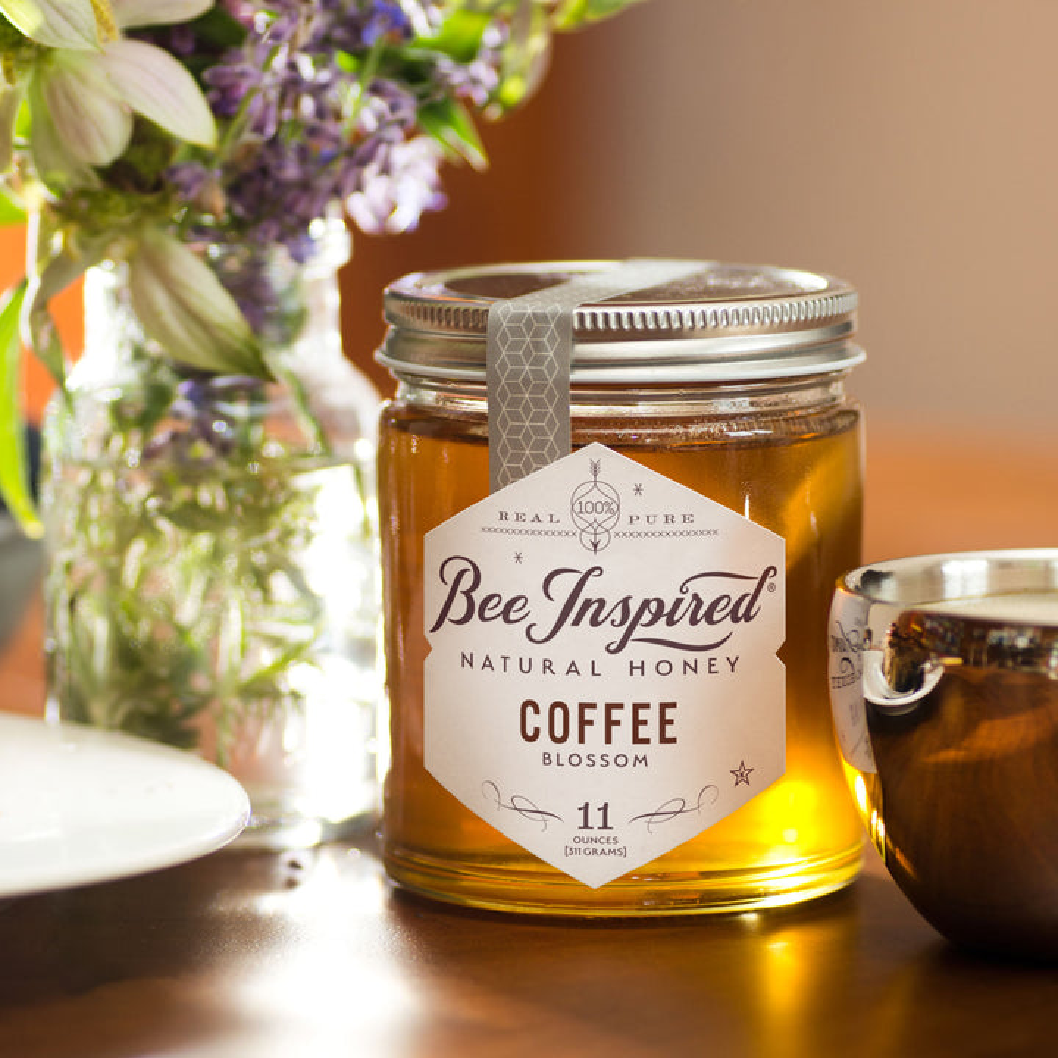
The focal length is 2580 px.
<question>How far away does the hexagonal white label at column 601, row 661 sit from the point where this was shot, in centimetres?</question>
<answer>Approx. 37.5 centimetres</answer>
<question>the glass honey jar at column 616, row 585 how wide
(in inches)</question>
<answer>Approx. 2.6 inches</answer>
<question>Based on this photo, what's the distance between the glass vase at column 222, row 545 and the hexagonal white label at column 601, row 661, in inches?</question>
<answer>Approx. 3.6 inches</answer>
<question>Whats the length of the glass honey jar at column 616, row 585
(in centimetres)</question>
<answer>Approx. 9.6 centimetres</answer>
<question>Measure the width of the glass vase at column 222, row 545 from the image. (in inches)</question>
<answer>Approx. 2.2 inches</answer>
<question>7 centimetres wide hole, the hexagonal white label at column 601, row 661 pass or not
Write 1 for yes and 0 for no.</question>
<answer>1</answer>
